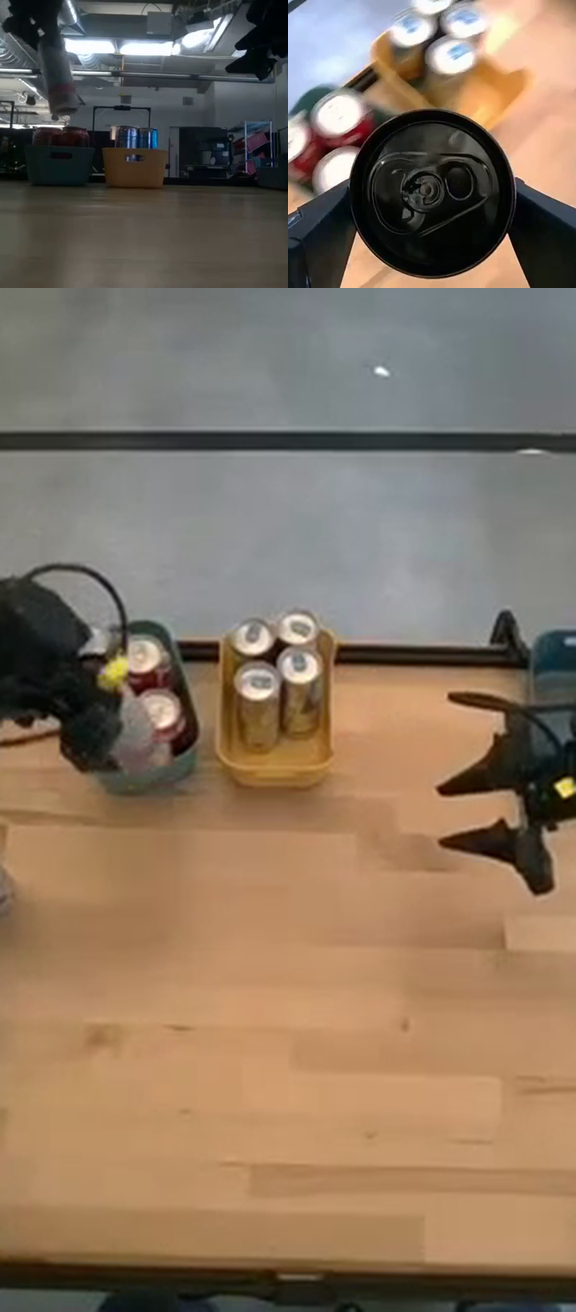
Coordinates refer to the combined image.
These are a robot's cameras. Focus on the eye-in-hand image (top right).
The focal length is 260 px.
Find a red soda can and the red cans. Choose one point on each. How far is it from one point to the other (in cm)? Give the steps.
Red soda can: at (341, 117), depth ≈ 28.5 cm
Red cans: at (319, 131), depth ≈ 28.2 cm
Gap across the image ≈ 2.8 cm
Depth gap = 28.5 - 28.2 = 0.3 cm
Distance = √(gap across the image² + depth gap²) = √(2.8² + 0.3²) = 2.8 cm
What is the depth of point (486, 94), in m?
0.43
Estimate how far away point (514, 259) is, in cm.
34.6
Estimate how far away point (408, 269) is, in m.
0.08
